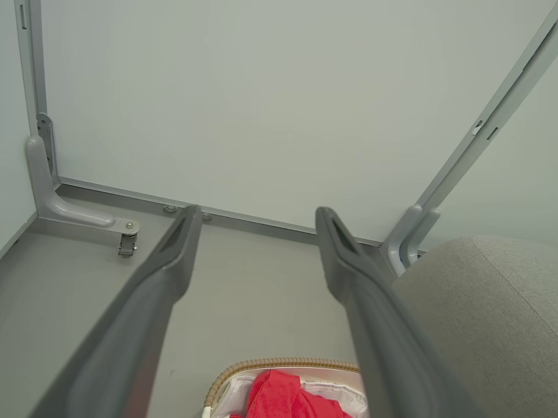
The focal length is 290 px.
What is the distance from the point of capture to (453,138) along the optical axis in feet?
2.396

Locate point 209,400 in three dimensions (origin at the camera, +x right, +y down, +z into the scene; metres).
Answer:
(-0.083, 0.232, 0.323)

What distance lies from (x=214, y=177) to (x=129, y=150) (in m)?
0.214

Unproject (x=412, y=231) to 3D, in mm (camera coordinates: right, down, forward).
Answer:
(395, 69, 881)

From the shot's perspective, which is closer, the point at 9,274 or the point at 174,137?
the point at 9,274

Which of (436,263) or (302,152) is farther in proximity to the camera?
(302,152)

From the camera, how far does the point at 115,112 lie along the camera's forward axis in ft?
1.959

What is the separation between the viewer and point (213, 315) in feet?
1.853

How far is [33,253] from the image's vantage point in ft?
1.657

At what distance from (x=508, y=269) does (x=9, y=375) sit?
30.70 inches

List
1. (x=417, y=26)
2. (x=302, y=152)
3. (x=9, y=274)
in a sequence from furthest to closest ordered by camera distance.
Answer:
(x=302, y=152) > (x=417, y=26) > (x=9, y=274)

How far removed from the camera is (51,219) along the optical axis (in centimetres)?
57.0

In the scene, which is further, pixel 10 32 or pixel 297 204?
pixel 297 204

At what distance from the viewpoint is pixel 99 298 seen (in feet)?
1.626

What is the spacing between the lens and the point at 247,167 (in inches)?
28.47

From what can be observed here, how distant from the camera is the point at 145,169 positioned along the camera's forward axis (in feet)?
2.268

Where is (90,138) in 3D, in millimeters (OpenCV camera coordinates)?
(-437, -166, 625)

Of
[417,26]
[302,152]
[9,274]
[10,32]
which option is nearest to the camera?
[10,32]

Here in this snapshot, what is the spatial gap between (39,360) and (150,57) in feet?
1.850

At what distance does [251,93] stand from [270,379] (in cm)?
53.5

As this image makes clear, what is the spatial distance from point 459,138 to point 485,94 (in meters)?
0.106

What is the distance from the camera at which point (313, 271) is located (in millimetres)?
775

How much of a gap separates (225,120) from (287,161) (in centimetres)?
18.2
